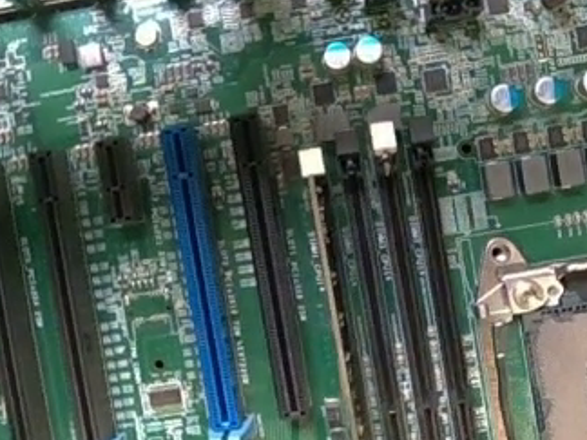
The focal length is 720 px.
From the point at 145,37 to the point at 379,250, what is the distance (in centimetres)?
9.5

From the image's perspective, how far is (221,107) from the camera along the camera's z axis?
0.216 meters

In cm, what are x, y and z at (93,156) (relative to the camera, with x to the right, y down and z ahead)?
(-6.1, -2.0, 21.9)

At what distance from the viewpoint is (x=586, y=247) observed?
20.9 centimetres

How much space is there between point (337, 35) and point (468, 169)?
0.056 m

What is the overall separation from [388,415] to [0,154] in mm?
143

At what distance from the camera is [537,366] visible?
210 mm

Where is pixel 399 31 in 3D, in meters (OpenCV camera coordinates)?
(0.032, -0.056, 0.211)

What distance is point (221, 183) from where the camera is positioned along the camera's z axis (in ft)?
0.712

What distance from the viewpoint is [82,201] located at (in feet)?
0.723

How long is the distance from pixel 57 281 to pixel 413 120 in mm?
114

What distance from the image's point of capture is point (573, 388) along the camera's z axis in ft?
0.688

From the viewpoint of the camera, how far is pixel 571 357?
209 mm

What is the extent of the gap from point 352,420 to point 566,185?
94 mm

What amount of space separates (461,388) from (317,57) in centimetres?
10.8

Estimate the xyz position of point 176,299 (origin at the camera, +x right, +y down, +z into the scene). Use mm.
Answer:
(-36, 24, 220)

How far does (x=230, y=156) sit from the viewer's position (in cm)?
21.6

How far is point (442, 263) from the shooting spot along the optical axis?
20.7 centimetres
